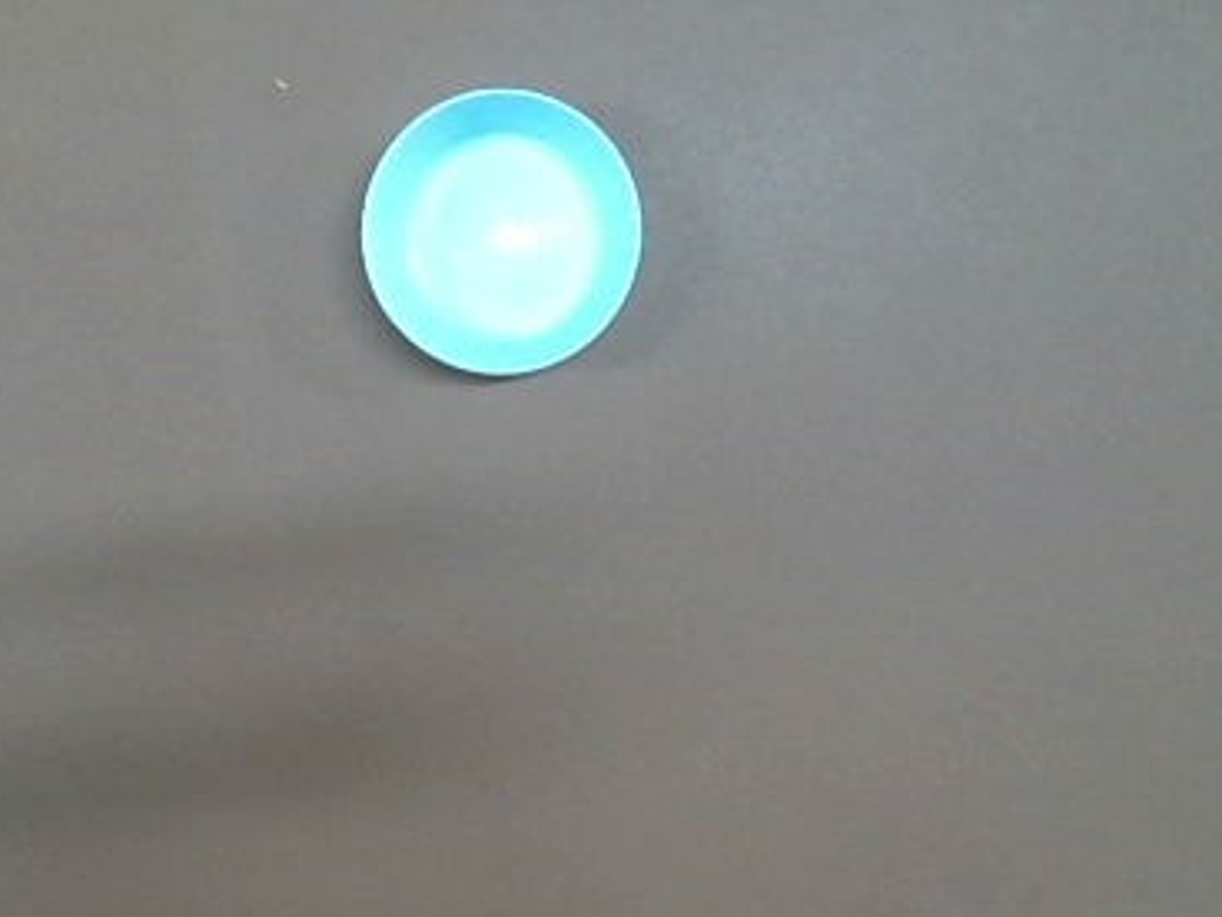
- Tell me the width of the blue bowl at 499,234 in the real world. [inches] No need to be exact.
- 5 inches.
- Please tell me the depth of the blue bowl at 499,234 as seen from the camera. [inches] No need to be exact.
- 23 inches.
